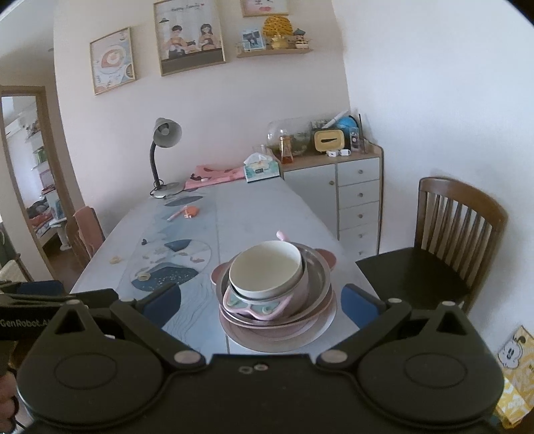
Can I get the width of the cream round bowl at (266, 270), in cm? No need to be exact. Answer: 11
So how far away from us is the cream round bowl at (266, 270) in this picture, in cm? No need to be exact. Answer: 37
